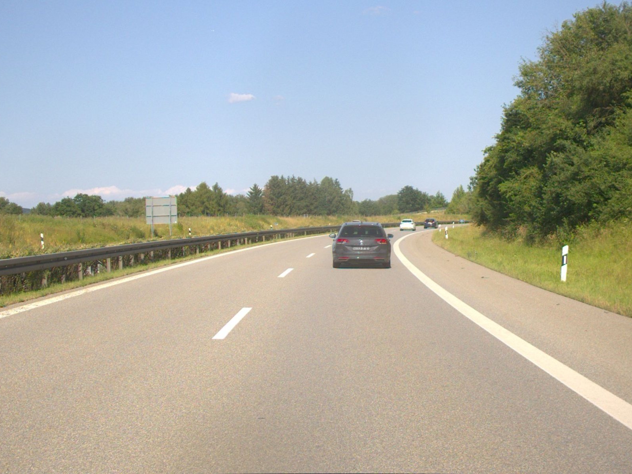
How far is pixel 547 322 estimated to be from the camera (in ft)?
64.5

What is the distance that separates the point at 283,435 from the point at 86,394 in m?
2.57

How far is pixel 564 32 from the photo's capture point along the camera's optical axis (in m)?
69.2

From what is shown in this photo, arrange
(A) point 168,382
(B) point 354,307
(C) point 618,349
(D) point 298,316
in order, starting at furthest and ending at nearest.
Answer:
(B) point 354,307 → (D) point 298,316 → (C) point 618,349 → (A) point 168,382

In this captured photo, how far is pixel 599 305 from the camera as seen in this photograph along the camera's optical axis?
24143 millimetres

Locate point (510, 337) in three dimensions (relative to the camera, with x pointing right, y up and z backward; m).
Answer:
(2.50, -1.28, -17.37)

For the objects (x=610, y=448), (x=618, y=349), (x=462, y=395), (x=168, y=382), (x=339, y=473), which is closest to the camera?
(x=339, y=473)

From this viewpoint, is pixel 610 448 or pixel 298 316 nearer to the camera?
pixel 610 448

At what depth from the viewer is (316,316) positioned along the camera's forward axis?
67.1ft

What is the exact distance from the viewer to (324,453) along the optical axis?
877cm

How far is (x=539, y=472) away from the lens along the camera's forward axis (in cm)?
823

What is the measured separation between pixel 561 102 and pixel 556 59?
8.03m

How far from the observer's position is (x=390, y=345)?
1617cm

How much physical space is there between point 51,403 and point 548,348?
6946 millimetres

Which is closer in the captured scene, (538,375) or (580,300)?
(538,375)

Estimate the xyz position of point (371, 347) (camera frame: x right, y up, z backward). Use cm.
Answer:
(65, -128, -1583)

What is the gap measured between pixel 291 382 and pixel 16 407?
108 inches

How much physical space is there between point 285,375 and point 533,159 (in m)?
60.4

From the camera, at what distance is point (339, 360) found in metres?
14.4

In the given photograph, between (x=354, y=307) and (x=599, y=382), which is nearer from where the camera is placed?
(x=599, y=382)

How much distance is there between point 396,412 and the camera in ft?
35.2

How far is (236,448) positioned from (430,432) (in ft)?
4.94

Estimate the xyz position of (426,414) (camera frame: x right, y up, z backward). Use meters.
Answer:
(0.86, -1.37, -10.52)
